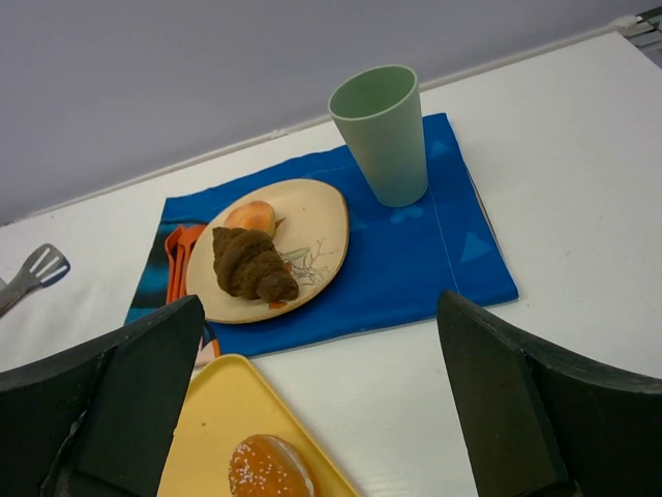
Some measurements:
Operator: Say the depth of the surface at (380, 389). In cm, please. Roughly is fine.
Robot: 33 cm.
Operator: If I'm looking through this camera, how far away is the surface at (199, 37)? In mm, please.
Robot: Looks like 564 mm.
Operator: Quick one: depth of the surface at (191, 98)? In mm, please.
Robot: Close to 634 mm.
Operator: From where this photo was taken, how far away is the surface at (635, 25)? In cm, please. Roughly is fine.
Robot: It's roughly 53 cm from the lens.
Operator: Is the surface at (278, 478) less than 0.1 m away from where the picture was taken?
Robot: no
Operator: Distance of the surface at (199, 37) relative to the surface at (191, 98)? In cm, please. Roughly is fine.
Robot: Straight line: 10 cm.
